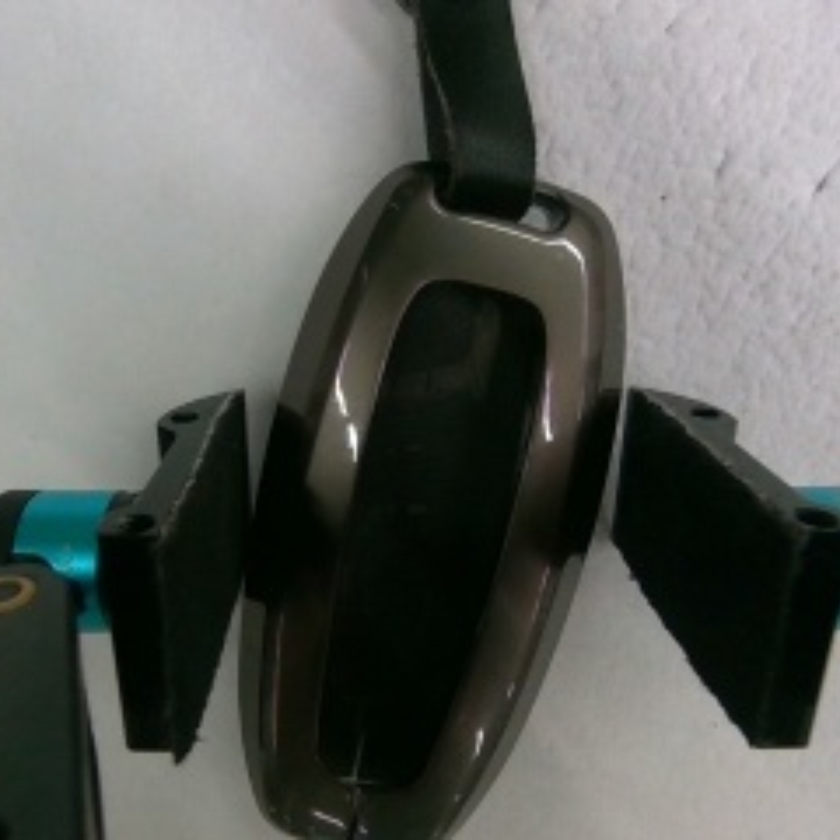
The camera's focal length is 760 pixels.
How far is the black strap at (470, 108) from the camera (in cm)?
7.8
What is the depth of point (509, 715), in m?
0.085
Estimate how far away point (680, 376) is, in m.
0.104
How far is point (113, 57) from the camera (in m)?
0.105
